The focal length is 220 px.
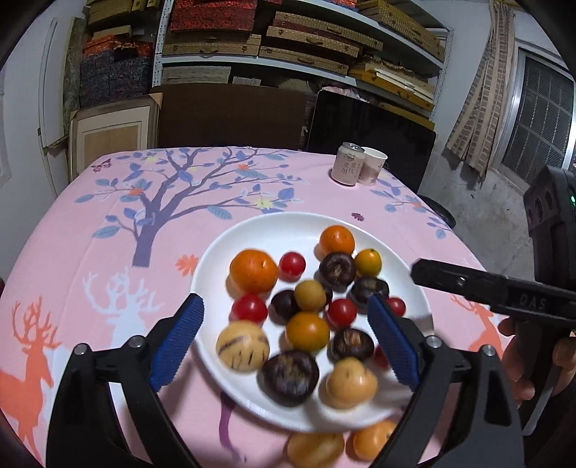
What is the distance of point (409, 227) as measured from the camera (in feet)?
1.332

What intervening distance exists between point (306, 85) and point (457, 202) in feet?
4.336

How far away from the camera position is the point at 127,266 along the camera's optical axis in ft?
0.695

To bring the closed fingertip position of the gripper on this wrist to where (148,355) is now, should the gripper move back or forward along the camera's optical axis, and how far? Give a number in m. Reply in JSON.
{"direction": "back", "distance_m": 0.066}

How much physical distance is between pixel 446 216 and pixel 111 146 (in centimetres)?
219.2

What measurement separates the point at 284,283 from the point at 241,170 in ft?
0.970

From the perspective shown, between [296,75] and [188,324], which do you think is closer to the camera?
[188,324]

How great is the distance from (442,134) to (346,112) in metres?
0.888

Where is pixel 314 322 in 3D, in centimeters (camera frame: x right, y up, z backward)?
(2.4, -6.9, -16.9)

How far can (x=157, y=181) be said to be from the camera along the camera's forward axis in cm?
35.8

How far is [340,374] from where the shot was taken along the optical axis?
14.0 cm

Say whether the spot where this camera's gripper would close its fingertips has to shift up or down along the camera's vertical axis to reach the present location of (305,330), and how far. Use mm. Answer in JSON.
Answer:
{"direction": "down", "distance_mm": 39}

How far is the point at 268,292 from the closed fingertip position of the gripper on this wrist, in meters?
0.078

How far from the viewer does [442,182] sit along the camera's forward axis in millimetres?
1358

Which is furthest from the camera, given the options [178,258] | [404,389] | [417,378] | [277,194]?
[277,194]

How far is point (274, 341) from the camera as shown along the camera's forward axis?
0.611 feet

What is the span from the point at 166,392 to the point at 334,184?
488mm

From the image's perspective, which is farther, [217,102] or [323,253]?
[217,102]

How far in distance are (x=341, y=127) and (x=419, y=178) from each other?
32.96 inches

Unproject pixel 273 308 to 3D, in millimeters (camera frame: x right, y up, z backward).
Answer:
(-11, -66, -197)

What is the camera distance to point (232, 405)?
13.9 centimetres

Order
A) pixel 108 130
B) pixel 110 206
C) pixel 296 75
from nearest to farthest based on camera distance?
1. pixel 110 206
2. pixel 108 130
3. pixel 296 75

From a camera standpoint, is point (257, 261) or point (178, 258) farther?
point (178, 258)

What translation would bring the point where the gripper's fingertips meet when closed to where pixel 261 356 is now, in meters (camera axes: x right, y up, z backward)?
(-0.017, -0.054, -0.016)

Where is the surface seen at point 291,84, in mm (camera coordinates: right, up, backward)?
(38, 923, -1108)

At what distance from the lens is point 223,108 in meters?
1.038

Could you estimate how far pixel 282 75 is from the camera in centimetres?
106.7
